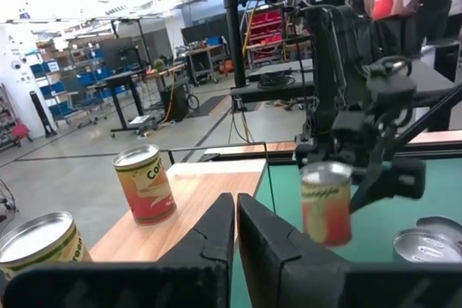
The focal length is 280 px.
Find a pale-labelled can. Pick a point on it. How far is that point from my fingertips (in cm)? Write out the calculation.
Where the fingertips would meet: at (235, 205), depth ≈ 11.0 cm
Pale-labelled can: at (325, 174), depth ≈ 37.0 cm
Forward = object depth - fingertip depth = 37.0 - 11.0 = 26.0 cm
Right of the fingertips ≈ 14.5 cm
Down from the fingertips ≈ 0.5 cm
Distance = √(forward² + right² + down²) = √(26.0² + 14.5² + 0.5²) = 29.8 cm
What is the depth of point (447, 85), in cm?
92.2
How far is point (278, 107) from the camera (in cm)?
426.6
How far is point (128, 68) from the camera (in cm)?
430.3
